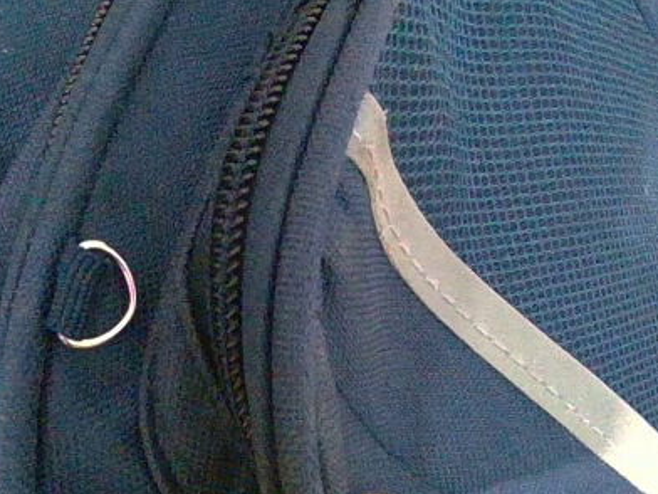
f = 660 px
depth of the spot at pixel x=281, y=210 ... 8 cm
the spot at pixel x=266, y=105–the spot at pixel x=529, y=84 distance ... 7 cm
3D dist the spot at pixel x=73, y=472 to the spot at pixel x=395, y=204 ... 6 cm
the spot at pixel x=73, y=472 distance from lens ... 9 cm
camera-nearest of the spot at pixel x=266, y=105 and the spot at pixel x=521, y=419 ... the spot at pixel x=266, y=105
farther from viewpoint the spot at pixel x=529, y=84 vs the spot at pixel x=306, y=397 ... the spot at pixel x=529, y=84
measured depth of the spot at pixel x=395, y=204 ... 10 cm
